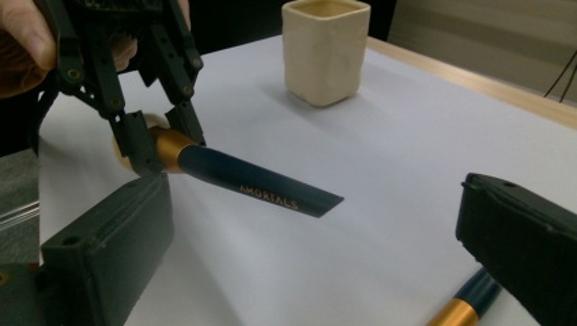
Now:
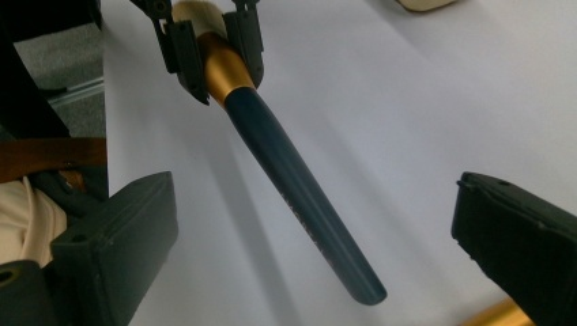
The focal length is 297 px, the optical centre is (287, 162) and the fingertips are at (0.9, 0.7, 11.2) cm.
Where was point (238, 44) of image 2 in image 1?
[181, 126]
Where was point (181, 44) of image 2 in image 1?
[134, 126]
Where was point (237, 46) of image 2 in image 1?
[180, 128]
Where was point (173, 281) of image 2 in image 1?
out of view
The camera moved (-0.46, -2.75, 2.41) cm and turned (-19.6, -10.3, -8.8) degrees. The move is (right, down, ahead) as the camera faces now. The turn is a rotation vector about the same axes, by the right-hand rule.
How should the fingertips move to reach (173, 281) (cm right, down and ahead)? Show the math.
In image 1: out of view, so can't triangulate
Depth: about 17.7 cm
Right of the camera: about -6.9 cm
Down from the camera: about 7.2 cm
From the fingertips = (right, down, depth) - fingertips = (-6.9, 7.2, 17.7) - (0.9, 0.7, 11.2) = (-7.8, 6.5, 6.5) cm
Between the fingers? no
